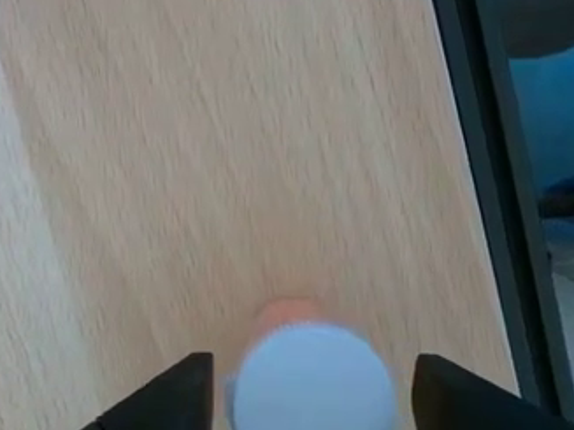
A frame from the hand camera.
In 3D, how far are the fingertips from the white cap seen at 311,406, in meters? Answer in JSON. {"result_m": 0.018}
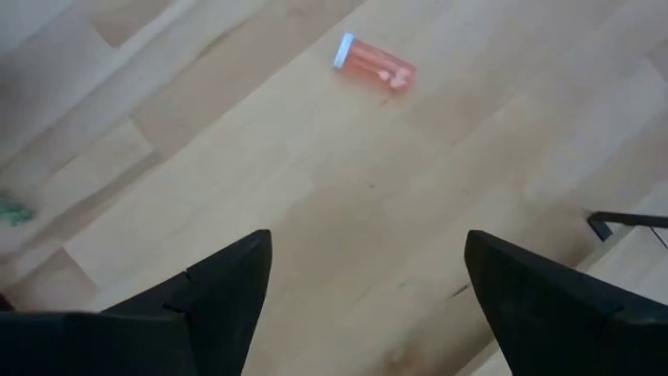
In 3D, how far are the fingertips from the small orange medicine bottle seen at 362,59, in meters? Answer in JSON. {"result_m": 0.213}
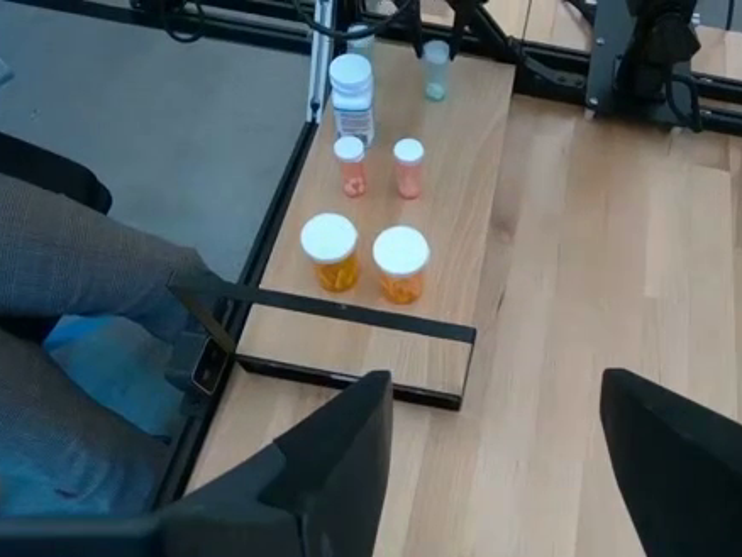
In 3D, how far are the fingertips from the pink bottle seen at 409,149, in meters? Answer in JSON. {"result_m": 0.418}
